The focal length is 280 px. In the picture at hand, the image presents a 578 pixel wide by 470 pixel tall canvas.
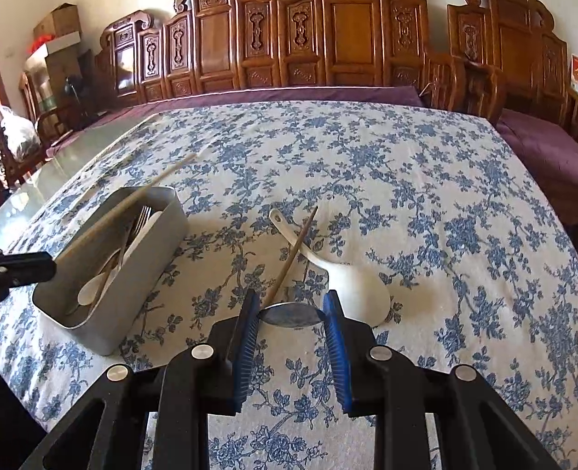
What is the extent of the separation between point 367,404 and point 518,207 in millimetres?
409

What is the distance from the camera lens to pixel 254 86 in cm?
128.5

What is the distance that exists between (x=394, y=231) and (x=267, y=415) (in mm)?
232

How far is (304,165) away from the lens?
0.42m

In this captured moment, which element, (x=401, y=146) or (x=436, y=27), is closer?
(x=401, y=146)

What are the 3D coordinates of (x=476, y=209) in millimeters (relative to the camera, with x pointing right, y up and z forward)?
(251, 33, 320)

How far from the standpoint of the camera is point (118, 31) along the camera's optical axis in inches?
49.46

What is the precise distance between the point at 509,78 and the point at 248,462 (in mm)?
1555

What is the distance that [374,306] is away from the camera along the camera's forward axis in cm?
22.7

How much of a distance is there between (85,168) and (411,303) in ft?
2.43

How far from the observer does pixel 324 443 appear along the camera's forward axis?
162 mm

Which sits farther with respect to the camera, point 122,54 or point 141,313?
point 122,54

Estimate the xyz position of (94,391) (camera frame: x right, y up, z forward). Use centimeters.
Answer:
(-5.3, -4.3, 5.5)

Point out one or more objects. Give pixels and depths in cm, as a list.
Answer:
- ladle [339, 273]: 24.8 cm
- tray [146, 273]: 26.9 cm
- metal spoon [291, 316]: 12.2 cm
- chopstick [291, 257]: 28.9 cm

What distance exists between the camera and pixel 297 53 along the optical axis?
3.745 feet

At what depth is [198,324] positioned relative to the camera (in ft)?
0.81

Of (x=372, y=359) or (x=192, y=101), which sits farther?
(x=192, y=101)

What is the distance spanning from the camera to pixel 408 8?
0.88 m
